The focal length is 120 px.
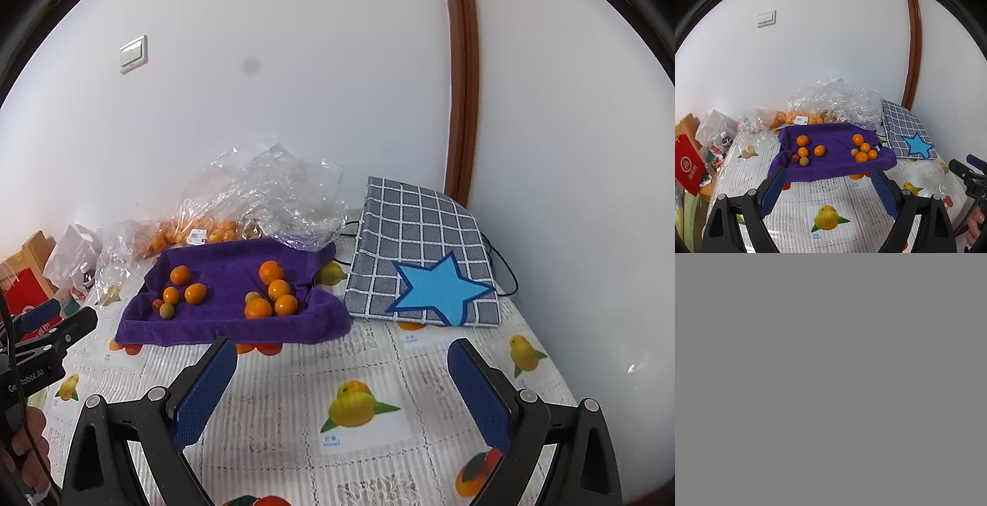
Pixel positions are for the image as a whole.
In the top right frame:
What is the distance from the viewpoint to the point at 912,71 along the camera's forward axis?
513 millimetres

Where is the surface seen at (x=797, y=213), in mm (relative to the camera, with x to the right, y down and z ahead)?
(-73, 180, 224)

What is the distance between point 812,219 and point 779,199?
0.10 m

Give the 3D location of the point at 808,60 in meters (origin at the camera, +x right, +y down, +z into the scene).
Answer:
(-0.093, -0.337, 0.462)

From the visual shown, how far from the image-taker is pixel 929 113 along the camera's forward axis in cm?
49.7

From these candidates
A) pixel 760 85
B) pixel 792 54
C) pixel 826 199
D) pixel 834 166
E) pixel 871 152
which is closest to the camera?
pixel 826 199

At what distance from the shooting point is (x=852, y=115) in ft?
1.60

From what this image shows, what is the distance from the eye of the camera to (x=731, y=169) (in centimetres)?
29.2

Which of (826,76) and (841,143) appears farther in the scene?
(826,76)

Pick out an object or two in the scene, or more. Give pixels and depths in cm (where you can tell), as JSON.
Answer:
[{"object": "blue star", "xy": [917, 145], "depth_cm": 38.7}, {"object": "purple towel", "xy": [835, 169], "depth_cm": 30.0}, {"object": "red bag", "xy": [688, 165]}, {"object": "small red fruit", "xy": [795, 159], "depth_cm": 33.4}]

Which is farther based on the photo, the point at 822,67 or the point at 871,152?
the point at 822,67

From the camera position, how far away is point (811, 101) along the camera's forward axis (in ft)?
1.72

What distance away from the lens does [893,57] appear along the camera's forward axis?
497mm

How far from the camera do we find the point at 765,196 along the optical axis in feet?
0.22

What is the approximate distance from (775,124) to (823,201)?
37.7cm

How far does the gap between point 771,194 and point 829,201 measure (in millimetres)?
219

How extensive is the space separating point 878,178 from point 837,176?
0.23 meters

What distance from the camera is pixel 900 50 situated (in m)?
0.47
